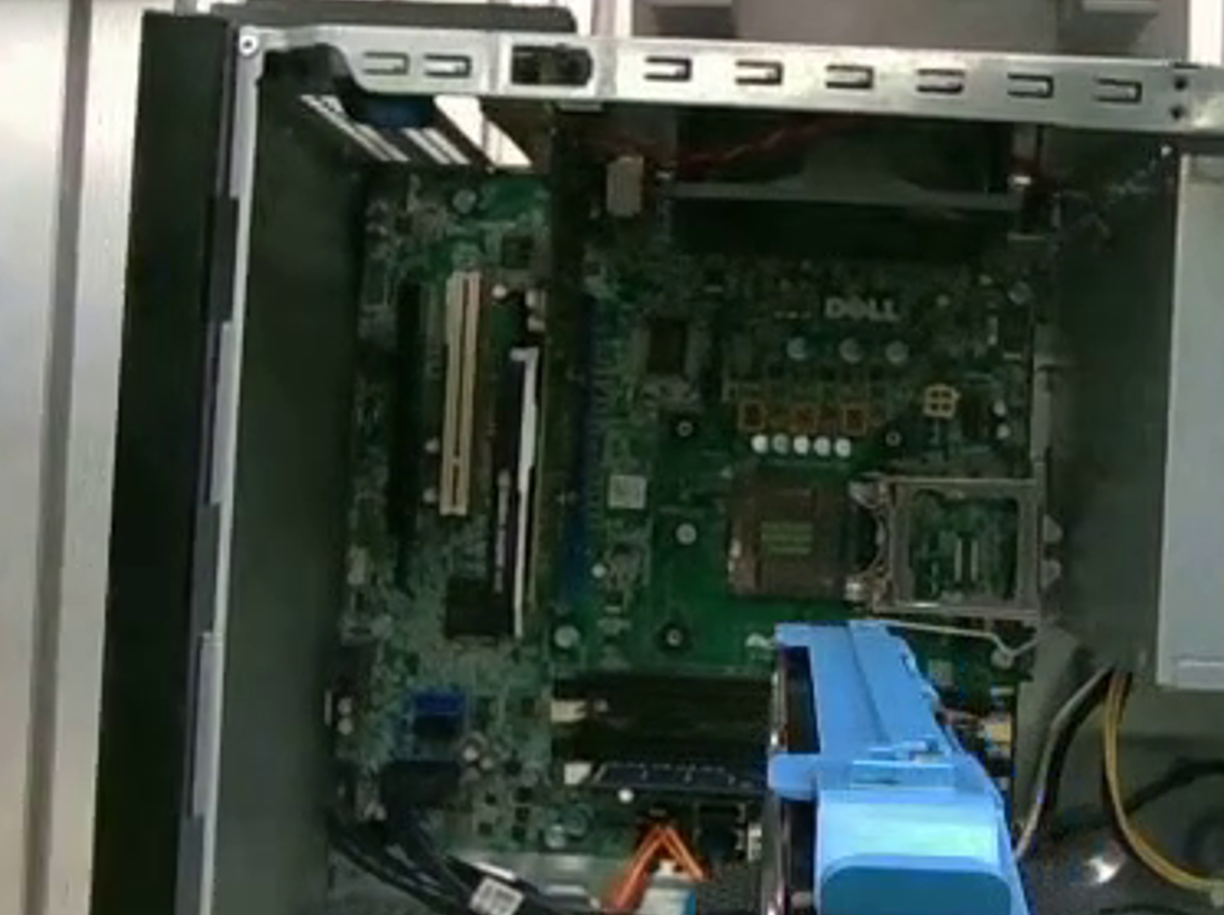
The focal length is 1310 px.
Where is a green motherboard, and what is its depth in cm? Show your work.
Location: (644, 450)
Opposite edges: (351, 500), (1041, 549)
Size in the image = √((1041 - 351)² + (549 - 500)²) = 692 px
Actual size ≈ 24.6 cm
Depth = focal length × actual size / size in the image = 1310 × 24.6 / 692 = 46.6 cm
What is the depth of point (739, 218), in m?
0.36
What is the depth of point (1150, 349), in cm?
35.0
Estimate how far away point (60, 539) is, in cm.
48.8
